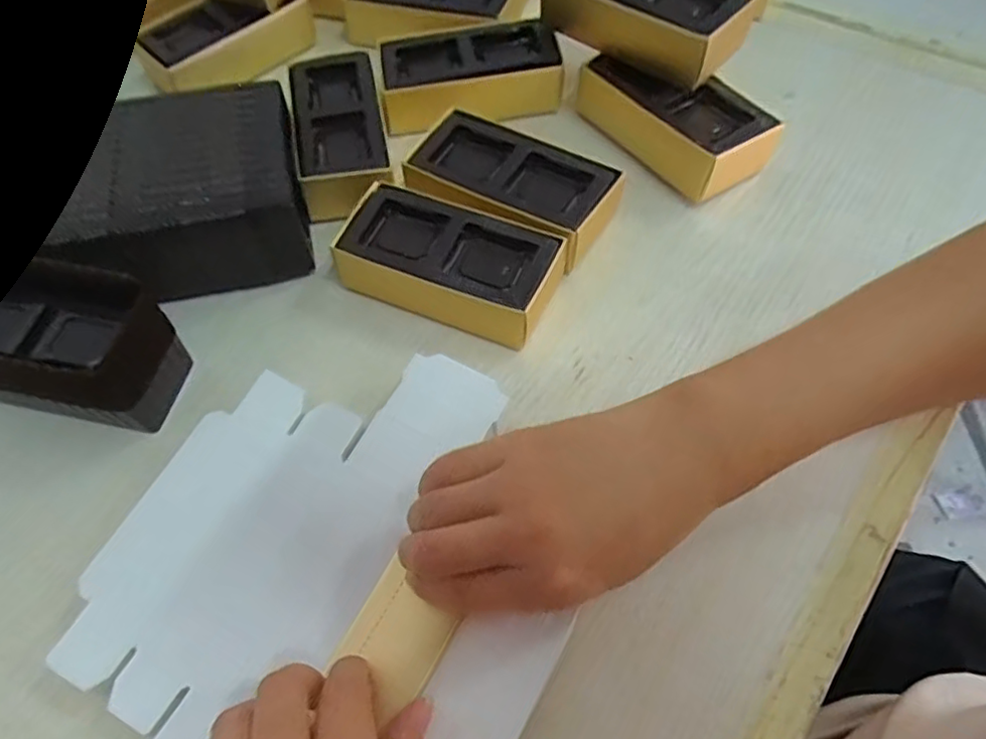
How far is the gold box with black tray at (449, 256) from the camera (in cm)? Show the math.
Edges: (343, 229), (550, 298)
True size ≈ 12.0 cm
Size in the image = √((550 − 343)² + (298 − 229)²) = 218 px
Focal length ≈ 620 px
Depth = focal length × true size ÷ size in the image = 620 × 12.0 ÷ 218 = 34.1 cm
